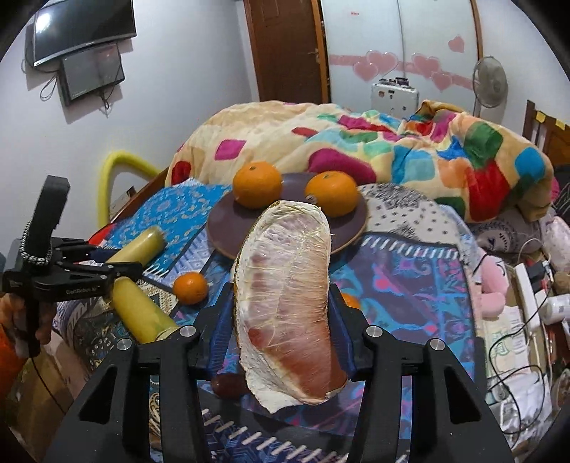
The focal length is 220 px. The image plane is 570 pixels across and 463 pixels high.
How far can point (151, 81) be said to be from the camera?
1049 mm

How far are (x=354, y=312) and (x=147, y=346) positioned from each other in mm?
89

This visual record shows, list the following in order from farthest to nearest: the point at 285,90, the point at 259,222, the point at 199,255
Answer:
the point at 285,90 → the point at 199,255 → the point at 259,222

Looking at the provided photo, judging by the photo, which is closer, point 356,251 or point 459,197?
point 356,251

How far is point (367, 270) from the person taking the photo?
198 mm

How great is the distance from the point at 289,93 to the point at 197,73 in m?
1.204

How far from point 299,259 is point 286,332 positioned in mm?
37

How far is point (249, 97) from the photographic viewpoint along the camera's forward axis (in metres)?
2.360

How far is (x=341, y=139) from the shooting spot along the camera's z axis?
1.796 ft

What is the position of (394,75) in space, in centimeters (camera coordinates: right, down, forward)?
(99.2, -137.3, 131.1)

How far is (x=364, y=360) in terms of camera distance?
0.207 feet

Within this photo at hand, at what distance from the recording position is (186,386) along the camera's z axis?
4.9cm

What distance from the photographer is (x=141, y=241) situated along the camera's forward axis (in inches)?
9.32

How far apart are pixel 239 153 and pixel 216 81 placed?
1807 millimetres

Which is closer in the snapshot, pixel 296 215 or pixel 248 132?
pixel 296 215

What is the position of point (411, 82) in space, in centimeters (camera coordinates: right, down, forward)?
(113.8, -132.1, 127.9)

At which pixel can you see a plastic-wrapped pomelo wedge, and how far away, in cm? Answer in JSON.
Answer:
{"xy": [285, 296], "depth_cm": 10.3}

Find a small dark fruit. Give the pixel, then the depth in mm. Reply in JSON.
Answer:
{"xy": [228, 385], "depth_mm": 122}

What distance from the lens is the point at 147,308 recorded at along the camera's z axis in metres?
0.155
